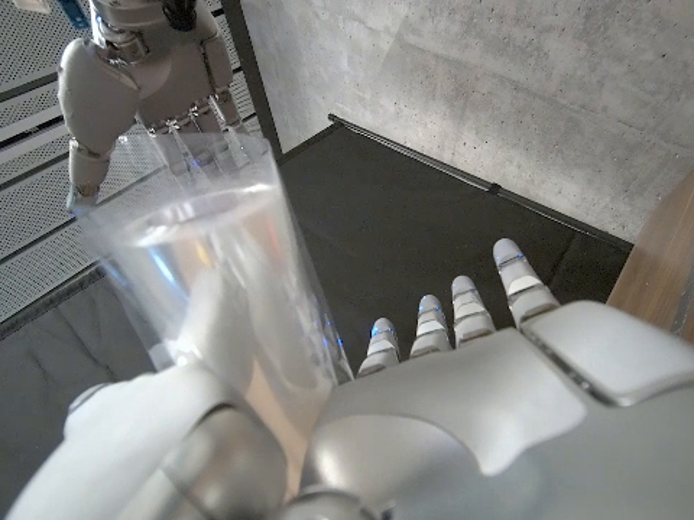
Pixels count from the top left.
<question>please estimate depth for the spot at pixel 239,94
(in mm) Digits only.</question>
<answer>1539</answer>
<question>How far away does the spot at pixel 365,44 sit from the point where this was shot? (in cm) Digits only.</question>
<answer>101.5</answer>
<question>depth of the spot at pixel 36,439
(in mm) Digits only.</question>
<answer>542</answer>
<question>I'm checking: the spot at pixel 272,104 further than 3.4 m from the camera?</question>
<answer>No.</answer>
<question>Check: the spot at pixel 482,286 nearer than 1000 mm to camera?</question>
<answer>Yes.</answer>
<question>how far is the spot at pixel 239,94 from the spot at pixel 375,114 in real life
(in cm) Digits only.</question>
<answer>74.2</answer>
